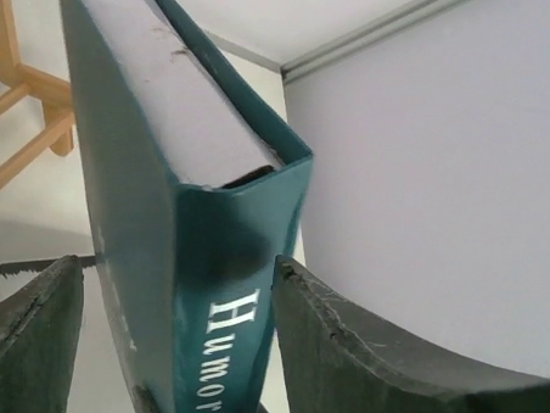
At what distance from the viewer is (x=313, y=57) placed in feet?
3.272

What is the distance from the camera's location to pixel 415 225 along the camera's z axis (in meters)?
0.873

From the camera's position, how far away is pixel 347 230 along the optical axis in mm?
942

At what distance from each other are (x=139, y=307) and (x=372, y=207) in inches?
29.55

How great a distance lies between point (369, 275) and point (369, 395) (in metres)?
0.848

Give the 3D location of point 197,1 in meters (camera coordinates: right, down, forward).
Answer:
(-0.118, -0.309, 0.779)

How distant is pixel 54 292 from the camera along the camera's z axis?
0.346ft

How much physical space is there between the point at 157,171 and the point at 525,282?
29.27 inches

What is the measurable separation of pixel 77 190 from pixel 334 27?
550mm

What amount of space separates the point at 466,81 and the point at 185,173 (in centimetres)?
80.4

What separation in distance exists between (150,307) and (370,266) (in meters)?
0.759

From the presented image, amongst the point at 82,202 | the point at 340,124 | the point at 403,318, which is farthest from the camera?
the point at 340,124

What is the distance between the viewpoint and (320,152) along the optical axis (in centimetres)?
99.0

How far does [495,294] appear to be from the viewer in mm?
794

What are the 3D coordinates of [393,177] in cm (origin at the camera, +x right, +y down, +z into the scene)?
(18.9, -4.8, 90.3)

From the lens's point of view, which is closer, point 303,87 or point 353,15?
point 353,15

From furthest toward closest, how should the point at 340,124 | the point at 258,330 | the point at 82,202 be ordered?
the point at 340,124 > the point at 82,202 > the point at 258,330

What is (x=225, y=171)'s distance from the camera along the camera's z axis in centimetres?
13.1

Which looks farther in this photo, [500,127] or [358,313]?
[500,127]

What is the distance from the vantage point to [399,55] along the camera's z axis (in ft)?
3.011

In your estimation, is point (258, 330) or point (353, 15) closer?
point (258, 330)

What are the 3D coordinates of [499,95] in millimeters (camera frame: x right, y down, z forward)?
(318, -160, 819)

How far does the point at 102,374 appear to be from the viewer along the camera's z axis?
1.612 ft
